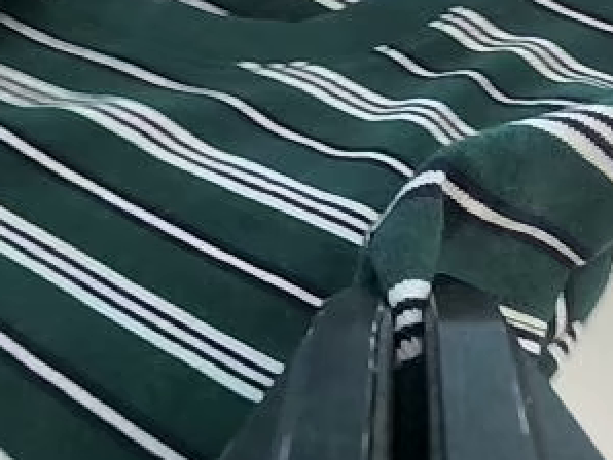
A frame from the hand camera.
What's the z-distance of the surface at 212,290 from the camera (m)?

Somewhere near 0.135 m.

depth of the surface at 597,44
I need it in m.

Close to 0.170 m.

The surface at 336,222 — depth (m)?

About 0.138 m.

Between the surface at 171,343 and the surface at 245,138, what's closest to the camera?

I'd say the surface at 171,343.

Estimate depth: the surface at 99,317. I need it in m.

Estimated at 0.136 m.

